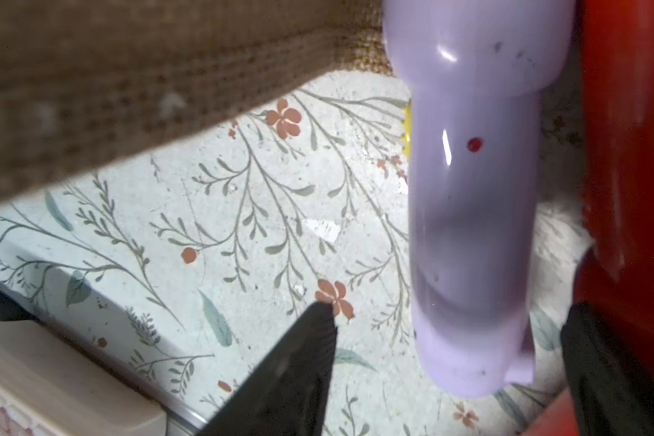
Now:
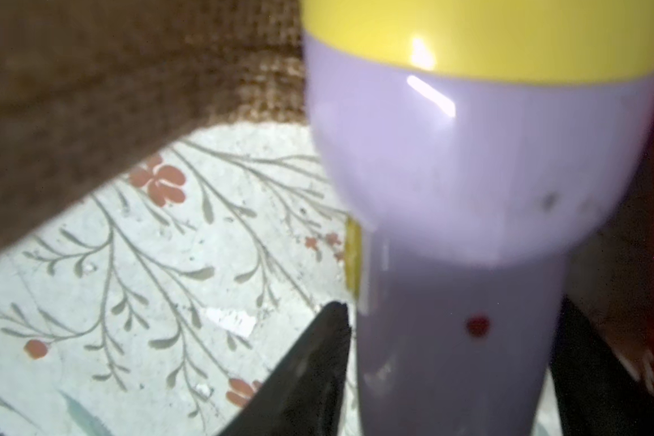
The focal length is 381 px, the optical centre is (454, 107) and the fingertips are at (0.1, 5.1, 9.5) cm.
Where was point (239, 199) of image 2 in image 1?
[334, 131]
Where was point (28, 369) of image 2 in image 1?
[181, 272]
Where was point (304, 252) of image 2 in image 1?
[376, 171]
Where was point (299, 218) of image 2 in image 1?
[374, 144]
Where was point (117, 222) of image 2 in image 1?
[254, 152]
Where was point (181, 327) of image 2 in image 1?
[288, 235]
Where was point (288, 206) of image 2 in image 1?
[367, 136]
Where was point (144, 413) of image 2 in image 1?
[255, 311]
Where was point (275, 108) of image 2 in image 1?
[373, 63]
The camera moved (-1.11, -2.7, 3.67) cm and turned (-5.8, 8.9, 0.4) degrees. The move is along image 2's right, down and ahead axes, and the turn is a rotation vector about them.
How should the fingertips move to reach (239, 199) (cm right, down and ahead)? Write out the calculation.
Match in image 1: (334, 131)
Lens distortion: small
With the camera's turn undone = (334, 131) rotated by (5.8, -8.9, -0.4) degrees = (265, 94)
Disparity in y = 94 − 199 = -105 px
Pixels from centre = 94 − 107 = -13 px
Depth = (focal length × move down − pixels from centre × move ahead) / disparity = (381 × (-2.7) − (-13) × 3.67) / (-105) = (-1028.7 − (-47.71)) / (-105) = -980.99 / (-105) = 9.3 cm
Right of the camera ≈ -5.3 cm
Down from the camera ≈ 2.1 cm
From the fingertips = (right, down, depth) − fingertips = (-5.3, 2.1, 9.3) − (0.1, 5.1, 9.5) = (-5.4, -3.0, -0.2) cm
Is that point where the fingertips would close? no
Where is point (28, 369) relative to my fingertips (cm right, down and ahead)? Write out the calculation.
Match in image 1: (181, 272)
Lens distortion: small
With the camera's turn undone = (181, 272) rotated by (5.8, -8.9, -0.4) degrees = (95, 249)
Disparity in y = 249 − 369 = -120 px
Pixels from centre = 249 − 107 = 142 px
Depth = (focal length × move down − pixels from centre × move ahead) / disparity = (381 × (-2.7) − 142 × 3.67) / (-120) = (-1028.7 − 521.14) / (-120) = -1549.84 / (-120) = 12.9 cm
Right of the camera ≈ -14.4 cm
Down from the camera ≈ 8.3 cm
From the fingertips = (right, down, depth) − fingertips = (-14.4, 8.3, 12.9) − (0.1, 5.1, 9.5) = (-14.5, 3.2, 3.4) cm
Is that point where the fingertips would close? no
